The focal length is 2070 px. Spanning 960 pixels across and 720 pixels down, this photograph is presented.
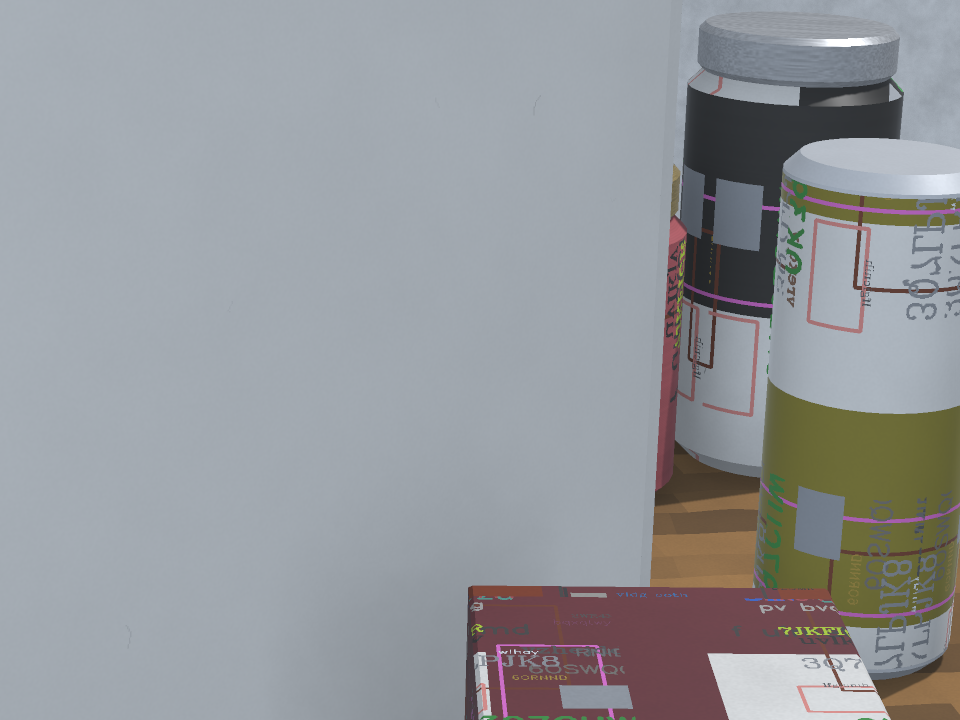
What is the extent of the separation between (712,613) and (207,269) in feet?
0.386

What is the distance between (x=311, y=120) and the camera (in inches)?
14.93

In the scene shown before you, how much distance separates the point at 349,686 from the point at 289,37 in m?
0.134

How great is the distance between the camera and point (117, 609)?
37.8cm

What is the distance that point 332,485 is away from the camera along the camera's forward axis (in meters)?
0.404

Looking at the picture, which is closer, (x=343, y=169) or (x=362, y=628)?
(x=343, y=169)

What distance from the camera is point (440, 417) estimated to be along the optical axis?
418mm

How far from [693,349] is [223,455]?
315mm

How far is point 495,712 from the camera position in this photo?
0.358 meters

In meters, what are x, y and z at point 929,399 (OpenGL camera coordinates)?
(0.111, -0.010, -0.513)

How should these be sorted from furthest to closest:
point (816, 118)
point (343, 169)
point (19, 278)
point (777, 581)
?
point (816, 118), point (777, 581), point (343, 169), point (19, 278)

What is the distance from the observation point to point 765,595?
409mm

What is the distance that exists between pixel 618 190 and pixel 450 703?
0.376ft

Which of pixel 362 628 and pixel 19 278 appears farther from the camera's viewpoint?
pixel 362 628

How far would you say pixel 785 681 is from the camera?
372mm

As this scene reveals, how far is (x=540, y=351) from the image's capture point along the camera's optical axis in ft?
1.418

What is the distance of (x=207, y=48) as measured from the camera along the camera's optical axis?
0.361 meters

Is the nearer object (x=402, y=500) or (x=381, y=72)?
(x=381, y=72)

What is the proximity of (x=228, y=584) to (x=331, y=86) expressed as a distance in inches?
3.79

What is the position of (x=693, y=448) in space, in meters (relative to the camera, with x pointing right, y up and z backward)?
(0.071, -0.029, -0.684)

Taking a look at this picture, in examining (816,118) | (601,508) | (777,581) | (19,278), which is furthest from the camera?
(816,118)

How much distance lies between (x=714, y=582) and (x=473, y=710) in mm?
228

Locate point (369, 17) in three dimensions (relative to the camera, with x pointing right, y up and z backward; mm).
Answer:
(-20, 63, -382)
